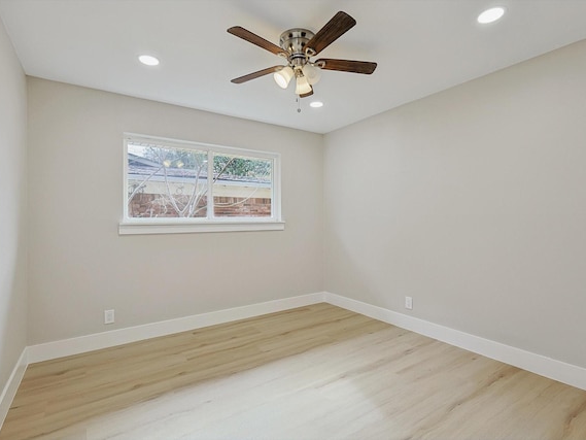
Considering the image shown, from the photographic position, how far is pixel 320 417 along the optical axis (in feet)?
6.36

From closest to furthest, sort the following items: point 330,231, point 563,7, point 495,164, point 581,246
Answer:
point 563,7
point 581,246
point 495,164
point 330,231

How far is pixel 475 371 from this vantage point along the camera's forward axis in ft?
8.08

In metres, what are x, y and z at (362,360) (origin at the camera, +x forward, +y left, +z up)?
(2.71, -0.60, -1.22)

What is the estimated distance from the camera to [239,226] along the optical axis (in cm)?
382

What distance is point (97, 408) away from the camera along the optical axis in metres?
2.07

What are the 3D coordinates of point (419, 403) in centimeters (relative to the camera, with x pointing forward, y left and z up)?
(206, -84, -122)

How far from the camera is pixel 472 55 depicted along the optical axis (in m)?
2.36

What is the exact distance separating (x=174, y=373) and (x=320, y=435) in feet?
4.35

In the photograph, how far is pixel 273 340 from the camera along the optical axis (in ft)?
10.3

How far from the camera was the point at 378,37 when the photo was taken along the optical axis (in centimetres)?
214

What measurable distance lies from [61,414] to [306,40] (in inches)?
114

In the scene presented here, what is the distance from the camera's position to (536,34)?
6.84 feet

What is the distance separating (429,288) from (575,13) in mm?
2370

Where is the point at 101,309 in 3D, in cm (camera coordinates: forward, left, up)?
(301, 183, -85)

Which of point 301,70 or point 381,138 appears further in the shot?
point 381,138

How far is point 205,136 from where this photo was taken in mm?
3608

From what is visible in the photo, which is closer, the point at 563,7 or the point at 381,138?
the point at 563,7

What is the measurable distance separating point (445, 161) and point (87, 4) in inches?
119

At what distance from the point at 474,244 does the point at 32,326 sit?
3.96m

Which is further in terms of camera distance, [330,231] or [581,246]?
[330,231]

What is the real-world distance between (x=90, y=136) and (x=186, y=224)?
1.21 meters

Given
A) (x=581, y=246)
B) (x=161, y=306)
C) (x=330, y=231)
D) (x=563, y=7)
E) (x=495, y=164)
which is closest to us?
(x=563, y=7)
